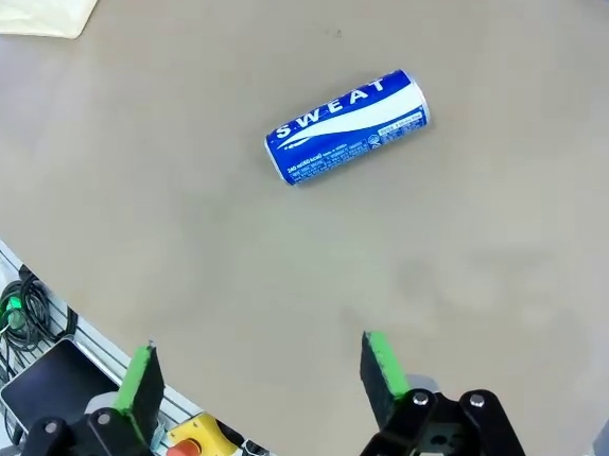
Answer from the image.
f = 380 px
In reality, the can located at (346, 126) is 5.0 cm wide.
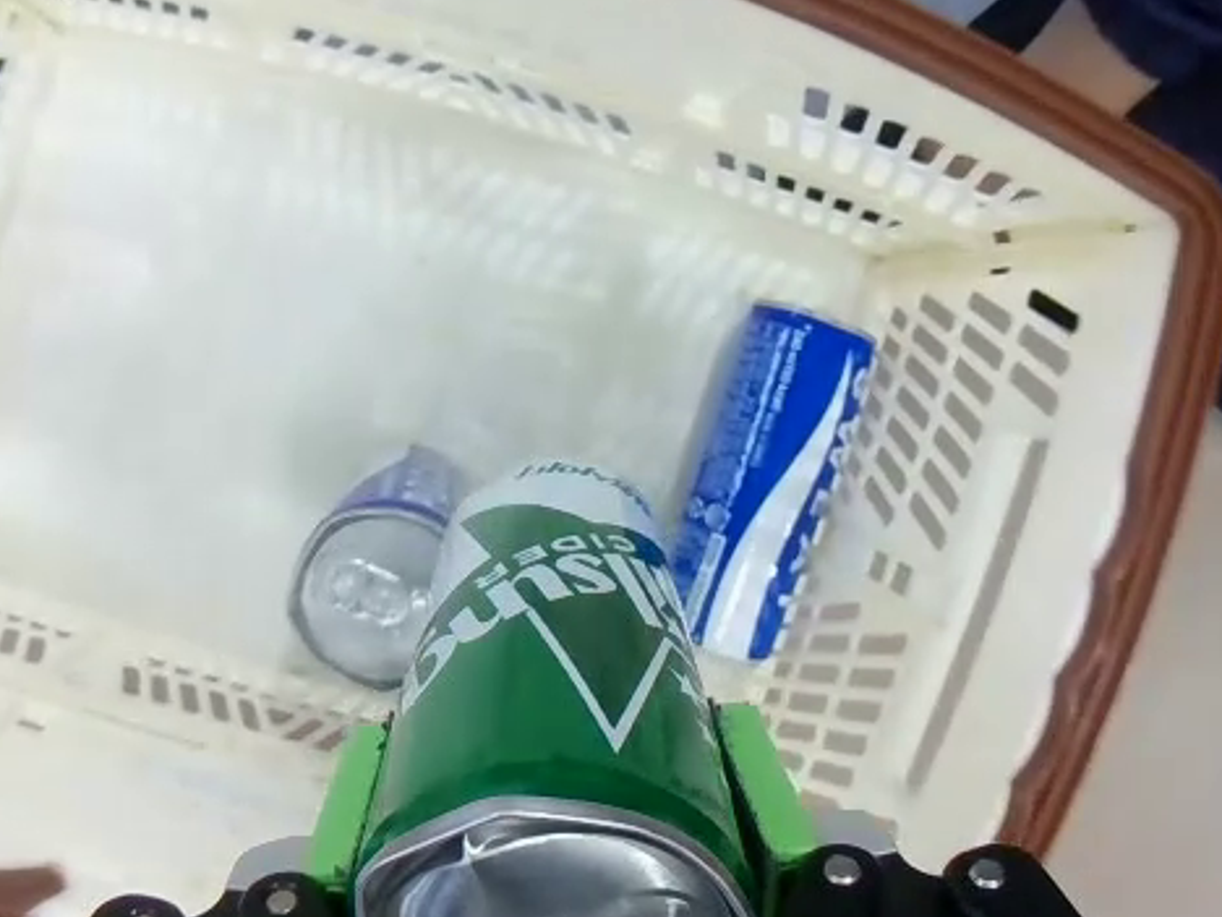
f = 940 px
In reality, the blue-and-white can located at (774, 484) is 5.0 cm wide.
